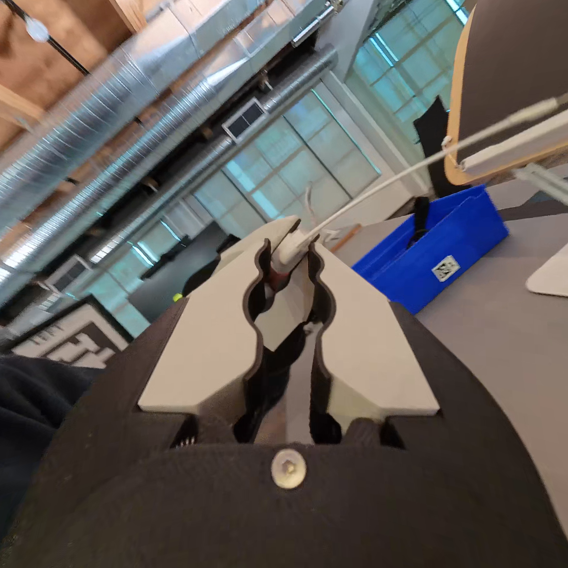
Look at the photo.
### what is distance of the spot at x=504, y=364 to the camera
About 11.9 inches

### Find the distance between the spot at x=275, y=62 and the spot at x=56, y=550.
About 200.9 inches

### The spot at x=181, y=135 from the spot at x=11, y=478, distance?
About 149.0 inches

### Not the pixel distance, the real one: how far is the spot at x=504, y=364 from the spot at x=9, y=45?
About 140.2 inches

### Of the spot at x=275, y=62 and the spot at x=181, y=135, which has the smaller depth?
The spot at x=181, y=135

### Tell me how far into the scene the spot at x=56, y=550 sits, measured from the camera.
About 1.7 inches

